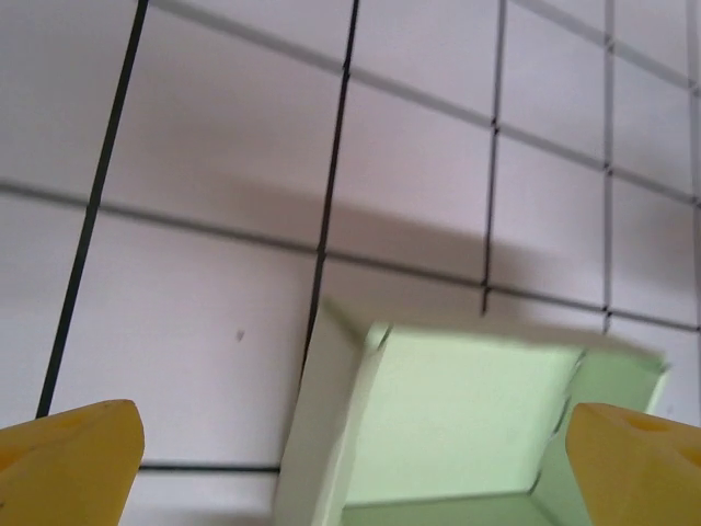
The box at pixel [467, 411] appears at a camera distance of 22.9 cm.
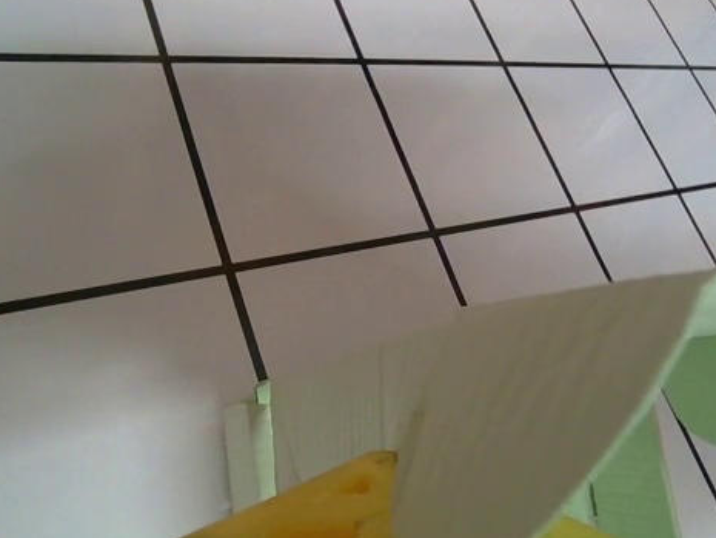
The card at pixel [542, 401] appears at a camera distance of 6.0 cm.
